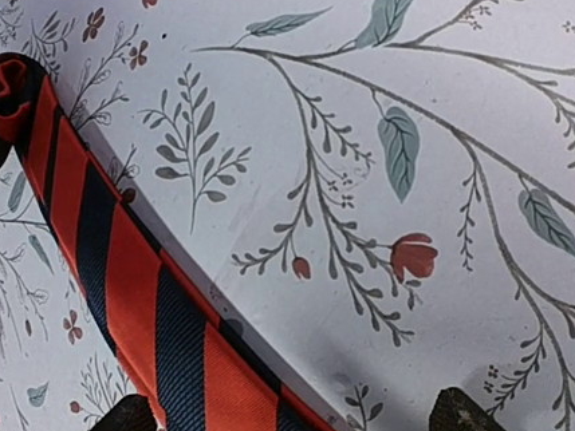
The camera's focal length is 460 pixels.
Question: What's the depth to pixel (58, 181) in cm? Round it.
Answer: 17

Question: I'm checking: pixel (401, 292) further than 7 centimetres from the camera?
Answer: Yes.

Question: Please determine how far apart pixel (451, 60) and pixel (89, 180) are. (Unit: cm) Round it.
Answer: 13

